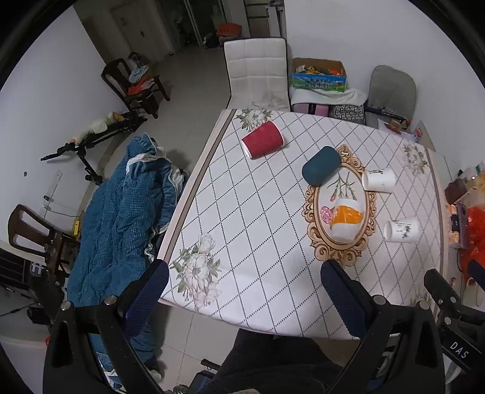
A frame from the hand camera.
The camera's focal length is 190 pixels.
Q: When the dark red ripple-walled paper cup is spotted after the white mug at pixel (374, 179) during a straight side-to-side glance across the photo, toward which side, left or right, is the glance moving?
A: left
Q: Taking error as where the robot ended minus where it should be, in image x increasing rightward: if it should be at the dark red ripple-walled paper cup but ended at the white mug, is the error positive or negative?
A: positive
